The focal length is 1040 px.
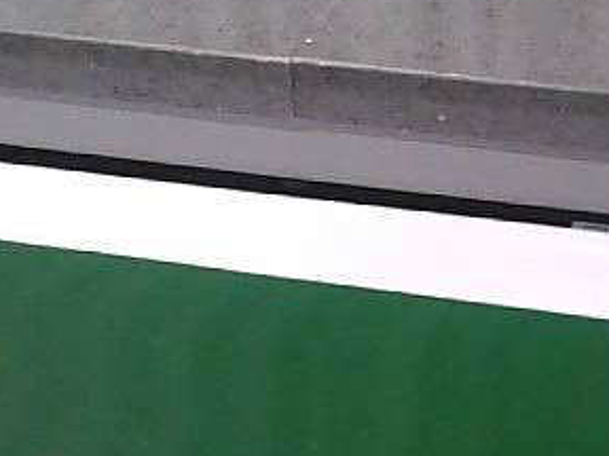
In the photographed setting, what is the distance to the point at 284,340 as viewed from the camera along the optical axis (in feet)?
1.440

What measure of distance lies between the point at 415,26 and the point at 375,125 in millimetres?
74

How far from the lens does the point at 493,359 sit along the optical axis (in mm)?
421

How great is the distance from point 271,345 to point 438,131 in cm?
21.7

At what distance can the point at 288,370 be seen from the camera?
0.424 metres

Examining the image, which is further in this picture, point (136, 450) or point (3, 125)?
point (3, 125)

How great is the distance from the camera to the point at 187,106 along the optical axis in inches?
25.21

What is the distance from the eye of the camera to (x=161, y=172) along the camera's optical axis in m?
0.686

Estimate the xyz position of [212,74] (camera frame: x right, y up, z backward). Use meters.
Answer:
(-0.052, 0.089, -0.623)

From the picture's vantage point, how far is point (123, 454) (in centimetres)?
39.0

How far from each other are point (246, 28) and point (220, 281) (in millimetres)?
222

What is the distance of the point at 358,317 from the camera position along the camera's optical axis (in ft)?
1.473

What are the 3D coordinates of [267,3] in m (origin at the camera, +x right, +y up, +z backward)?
(-0.022, 0.142, -0.677)

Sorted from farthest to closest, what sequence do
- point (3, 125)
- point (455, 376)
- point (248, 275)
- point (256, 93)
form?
1. point (3, 125)
2. point (256, 93)
3. point (248, 275)
4. point (455, 376)

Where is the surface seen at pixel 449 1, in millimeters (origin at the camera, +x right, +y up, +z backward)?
(94, 147, -675)

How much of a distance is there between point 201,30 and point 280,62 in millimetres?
62

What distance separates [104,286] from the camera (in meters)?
0.478

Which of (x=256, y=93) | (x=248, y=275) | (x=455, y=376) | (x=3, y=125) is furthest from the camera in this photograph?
(x=3, y=125)

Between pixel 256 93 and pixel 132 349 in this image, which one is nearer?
pixel 132 349

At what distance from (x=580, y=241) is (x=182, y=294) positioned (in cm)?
26.0

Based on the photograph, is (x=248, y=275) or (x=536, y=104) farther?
(x=536, y=104)

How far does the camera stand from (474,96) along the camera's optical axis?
1.918 feet

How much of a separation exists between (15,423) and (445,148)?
0.315 meters
